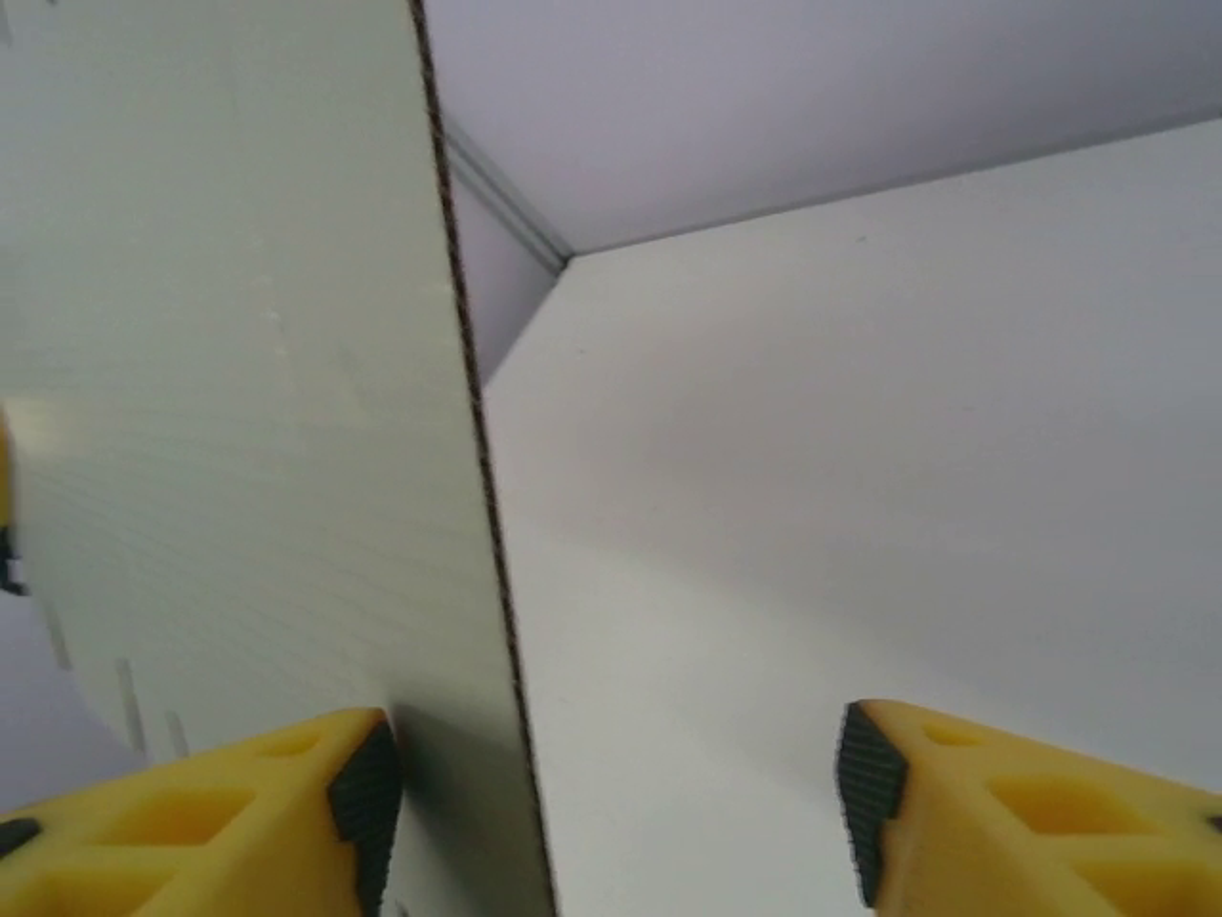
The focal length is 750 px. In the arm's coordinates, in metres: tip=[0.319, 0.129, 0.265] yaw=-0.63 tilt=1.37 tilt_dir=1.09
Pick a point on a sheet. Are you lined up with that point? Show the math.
Sheet: at (230, 383)
Spot straight below the gripper: (622, 740)
Offset right in the picture ~ -0.036 m
Offset up in the picture ~ 0.047 m
Picture right, in the arm's axes = (cos(yaw), sin(yaw)) = (cos(-0.63), sin(-0.63)) = (0.808, -0.589)
Picture up, in the arm's axes = (-sin(yaw), cos(yaw)) = (0.589, 0.808)
Move = offset right * picture right + offset up * picture up = -0.036 * (0.808, -0.589) + 0.047 * (0.589, 0.808) = (-0.001, 0.059) m
Target = tip + move = (0.319, 0.129) + (-0.001, 0.059) = (0.318, 0.188) m
Distance to move = sqrt((-0.001)**2 + 0.059**2) = 0.059 m
Lined up (within 0.02 m)? 0.059 >= 0.02, so no
